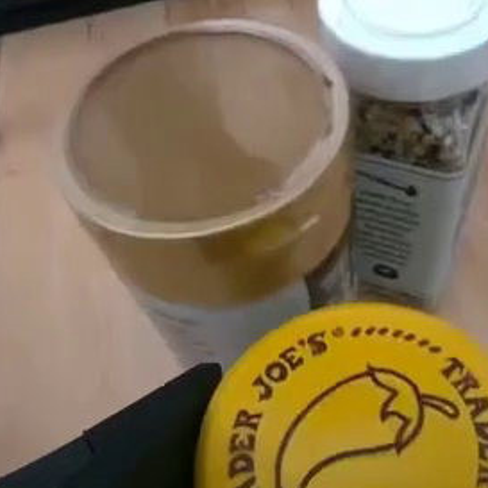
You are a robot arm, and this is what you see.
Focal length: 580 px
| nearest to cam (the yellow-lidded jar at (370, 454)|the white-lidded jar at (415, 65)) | the yellow-lidded jar |
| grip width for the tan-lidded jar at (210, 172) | 55 millimetres |
